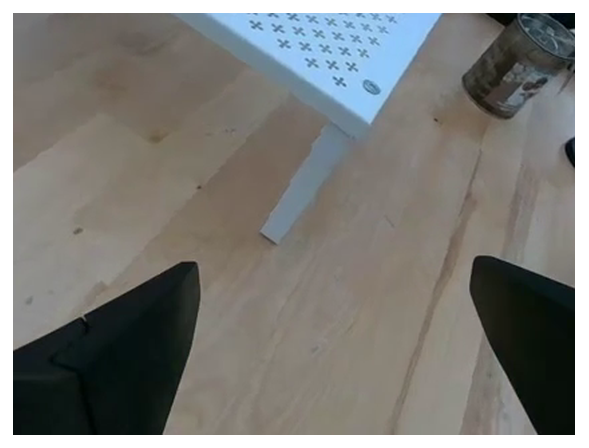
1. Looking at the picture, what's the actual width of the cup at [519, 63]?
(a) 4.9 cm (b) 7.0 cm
(b)
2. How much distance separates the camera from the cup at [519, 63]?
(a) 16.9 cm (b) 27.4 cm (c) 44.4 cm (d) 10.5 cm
(c)
